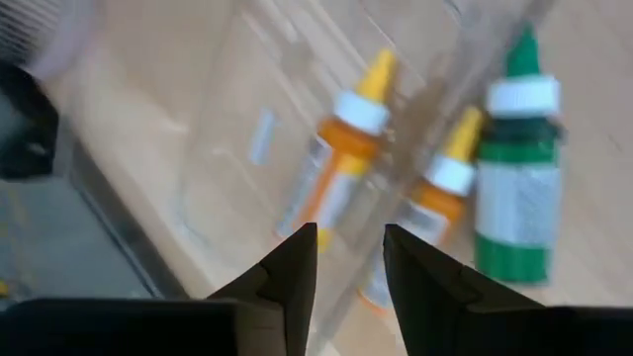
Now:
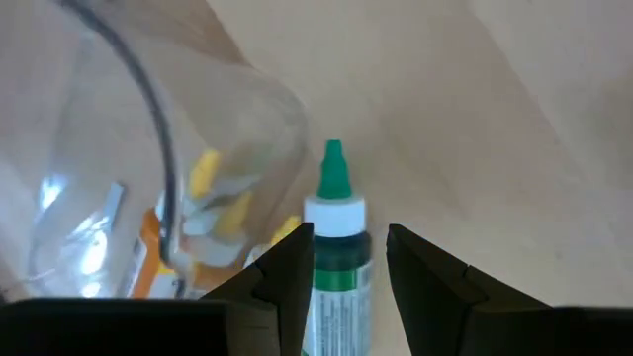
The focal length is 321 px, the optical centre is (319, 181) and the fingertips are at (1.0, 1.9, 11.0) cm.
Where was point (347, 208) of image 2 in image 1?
[534, 85]
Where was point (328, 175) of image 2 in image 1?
[517, 55]
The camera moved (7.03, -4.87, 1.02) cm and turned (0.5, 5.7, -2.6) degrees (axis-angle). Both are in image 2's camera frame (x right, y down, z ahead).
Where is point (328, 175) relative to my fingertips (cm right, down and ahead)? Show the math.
In image 1: (517, 55)
Lens distortion: small
Corrected for the turn = (517, 55) rotated by (-0.5, -5.7, 2.6) degrees = (480, 73)
Parallax in x = 480 − 328 = 152 px
Pixels from centre = 480 − 319 = 161 px
Depth = (focal length × move right − pixels from centre × move ahead) ÷ parallax = (321 × 7.03 − 161 × 1.02) ÷ 152 = (2256.63 − 164.22) ÷ 152 = 2092.41 ÷ 152 = 13.8 cm
Right of the camera = (x − centre x) × depth ÷ focal length = (328 − 319) × 13.8 ÷ 321 = 0.4 cm
Down from the camera = (y − centre y) × depth ÷ focal length = (175 − 181) × 13.8 ÷ 321 = -0.3 cm
From the fingertips = (right, down, depth) − fingertips = (0.4, -0.3, 13.8) − (1.0, 1.9, 11.0) = (-0.6, -2.2, 2.8) cm
Between the fingers? no
